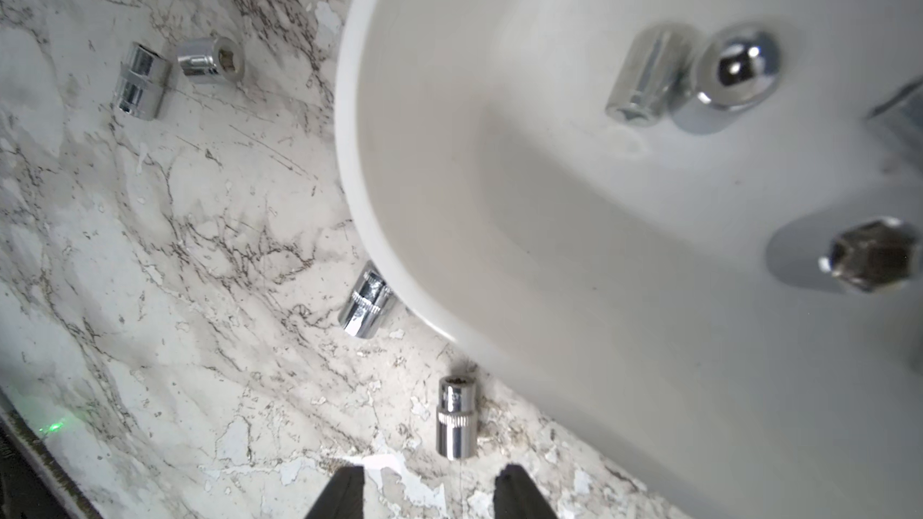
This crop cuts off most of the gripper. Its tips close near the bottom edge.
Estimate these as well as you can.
How far must I push the gripper forward so the fingertips line up with the small socket at (453, 417)? Measure in cm.
approx. 3.5 centimetres
Should the jaws be shifted right to match up with the small socket at (453, 417)? (yes/no)
yes
